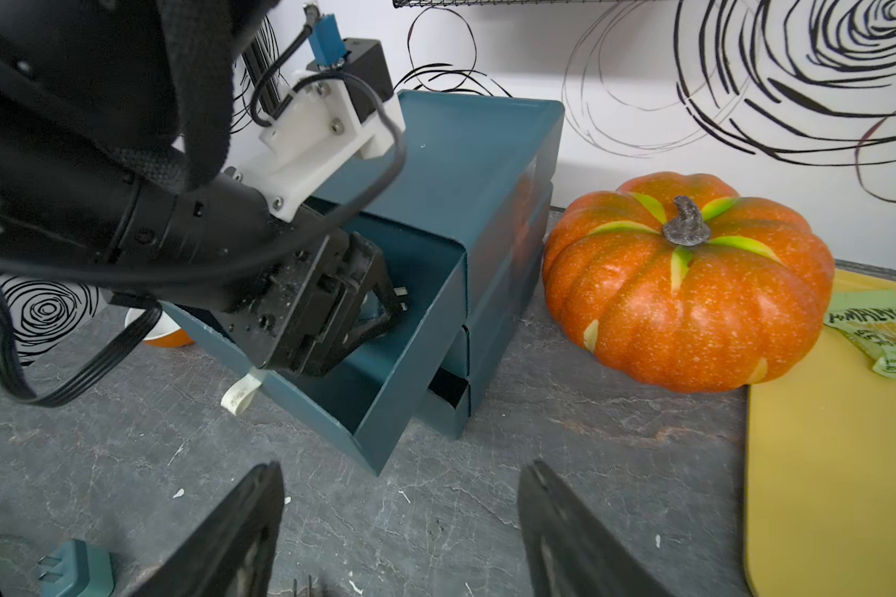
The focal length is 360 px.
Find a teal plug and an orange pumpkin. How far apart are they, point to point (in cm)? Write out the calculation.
Teal plug: at (77, 566), depth: about 29.6 cm
Orange pumpkin: at (689, 273), depth: about 29.4 cm
Offset in the image plane: about 55.5 cm
Depth offset = 29.6 - 29.4 = 0.2 cm
Total distance = sqrt(offset in the image plane^2 + depth offset^2) = sqrt(55.5^2 + 0.2^2) = 55.5 cm
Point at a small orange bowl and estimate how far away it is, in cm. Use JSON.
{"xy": [170, 340], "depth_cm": 46.2}
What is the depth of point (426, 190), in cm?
26.7
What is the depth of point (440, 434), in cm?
36.5
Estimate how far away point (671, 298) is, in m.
0.29
